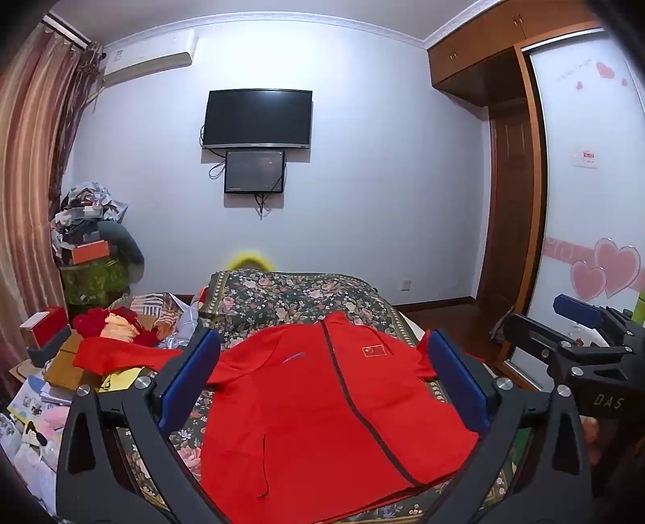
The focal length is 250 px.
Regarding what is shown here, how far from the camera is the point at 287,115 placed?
1.456 meters

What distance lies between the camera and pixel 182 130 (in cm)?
137.4

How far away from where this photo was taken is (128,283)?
4.794 feet

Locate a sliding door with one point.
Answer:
[584,181]

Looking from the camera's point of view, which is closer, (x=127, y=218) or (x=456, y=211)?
(x=127, y=218)

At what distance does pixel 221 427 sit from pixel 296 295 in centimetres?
63.4

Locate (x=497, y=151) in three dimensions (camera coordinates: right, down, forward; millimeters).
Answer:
(1648, -1023, 1748)

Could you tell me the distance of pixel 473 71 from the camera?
46.77 inches

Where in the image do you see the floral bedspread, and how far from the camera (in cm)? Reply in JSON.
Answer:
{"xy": [282, 294], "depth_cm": 94.7}

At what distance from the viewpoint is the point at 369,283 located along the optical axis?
6.400ft

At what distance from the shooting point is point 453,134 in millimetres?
1799

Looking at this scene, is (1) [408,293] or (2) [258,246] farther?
(1) [408,293]

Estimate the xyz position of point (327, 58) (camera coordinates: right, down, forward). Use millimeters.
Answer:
(30, -1555, 1440)

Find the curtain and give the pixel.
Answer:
[28, 181]

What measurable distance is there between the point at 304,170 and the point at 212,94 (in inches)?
35.15

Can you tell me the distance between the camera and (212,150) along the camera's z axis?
4.813 ft

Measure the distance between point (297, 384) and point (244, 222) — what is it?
1357 millimetres

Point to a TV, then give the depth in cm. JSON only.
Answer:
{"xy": [258, 119], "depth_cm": 142.2}

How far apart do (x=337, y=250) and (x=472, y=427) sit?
1772 mm

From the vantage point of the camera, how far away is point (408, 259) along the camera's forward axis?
6.502 ft

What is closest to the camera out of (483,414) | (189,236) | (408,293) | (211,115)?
(483,414)

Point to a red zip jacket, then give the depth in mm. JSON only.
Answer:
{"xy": [322, 407], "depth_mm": 426}
